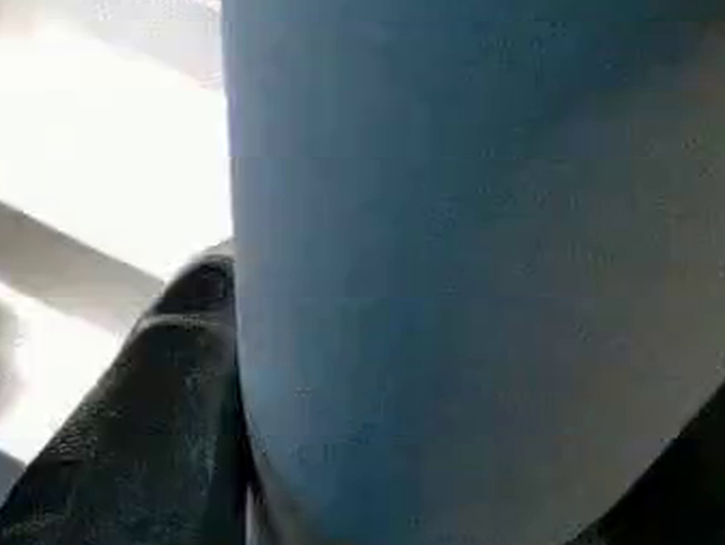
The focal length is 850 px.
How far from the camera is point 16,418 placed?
23.0 centimetres

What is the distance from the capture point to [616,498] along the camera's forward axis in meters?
0.08

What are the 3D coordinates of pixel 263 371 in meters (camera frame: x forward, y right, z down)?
(0.075, -0.009, 0.009)

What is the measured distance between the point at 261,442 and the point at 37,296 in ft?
0.68

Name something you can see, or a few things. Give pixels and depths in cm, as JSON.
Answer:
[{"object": "tube", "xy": [530, 143], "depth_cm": 5.1}]

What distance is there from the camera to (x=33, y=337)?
9.94 inches

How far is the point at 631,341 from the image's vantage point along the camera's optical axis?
0.06 metres

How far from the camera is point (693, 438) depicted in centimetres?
7.4

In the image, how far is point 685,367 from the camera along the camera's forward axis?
0.07m

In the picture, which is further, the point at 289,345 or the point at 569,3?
the point at 289,345

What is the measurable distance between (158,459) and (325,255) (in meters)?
0.02

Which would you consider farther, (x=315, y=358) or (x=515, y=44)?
(x=315, y=358)

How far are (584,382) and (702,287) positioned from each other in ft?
0.04

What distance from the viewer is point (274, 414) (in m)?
0.08

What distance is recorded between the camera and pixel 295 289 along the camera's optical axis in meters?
0.07

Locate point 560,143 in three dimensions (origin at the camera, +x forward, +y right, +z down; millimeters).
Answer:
(51, 12, -8)
